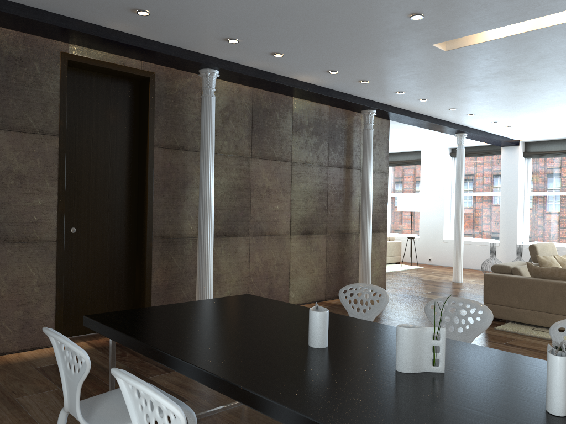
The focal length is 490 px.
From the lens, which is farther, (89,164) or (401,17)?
(89,164)

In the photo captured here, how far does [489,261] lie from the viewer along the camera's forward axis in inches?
413

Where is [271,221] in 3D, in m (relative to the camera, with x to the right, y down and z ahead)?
(-0.16, 0.12, 6.52)

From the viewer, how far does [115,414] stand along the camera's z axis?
2.16 meters

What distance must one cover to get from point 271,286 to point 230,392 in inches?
189

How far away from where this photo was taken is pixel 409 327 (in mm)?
1962

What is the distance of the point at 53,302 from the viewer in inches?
183

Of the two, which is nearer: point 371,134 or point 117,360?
point 117,360

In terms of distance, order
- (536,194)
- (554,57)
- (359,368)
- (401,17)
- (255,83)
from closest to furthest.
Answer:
(359,368) → (401,17) → (554,57) → (255,83) → (536,194)

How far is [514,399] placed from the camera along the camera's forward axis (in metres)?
1.65

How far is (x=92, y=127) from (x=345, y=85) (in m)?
3.20

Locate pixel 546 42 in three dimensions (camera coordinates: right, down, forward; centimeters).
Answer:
(252, -161, 467)

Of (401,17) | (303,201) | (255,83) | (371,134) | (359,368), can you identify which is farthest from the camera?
(371,134)

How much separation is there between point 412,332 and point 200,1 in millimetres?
3151

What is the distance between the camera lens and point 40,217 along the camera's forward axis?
14.9 feet

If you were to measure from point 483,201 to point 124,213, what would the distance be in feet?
30.6

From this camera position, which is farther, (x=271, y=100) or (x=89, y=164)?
(x=271, y=100)

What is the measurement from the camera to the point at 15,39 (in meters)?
4.39

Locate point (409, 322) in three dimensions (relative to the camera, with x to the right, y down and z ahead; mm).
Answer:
(1550, 1354, 6017)

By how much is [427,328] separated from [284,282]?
4.85m

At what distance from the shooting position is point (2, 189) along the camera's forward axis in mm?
4336

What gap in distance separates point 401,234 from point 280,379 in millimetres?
12265

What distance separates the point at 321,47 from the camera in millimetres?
4952
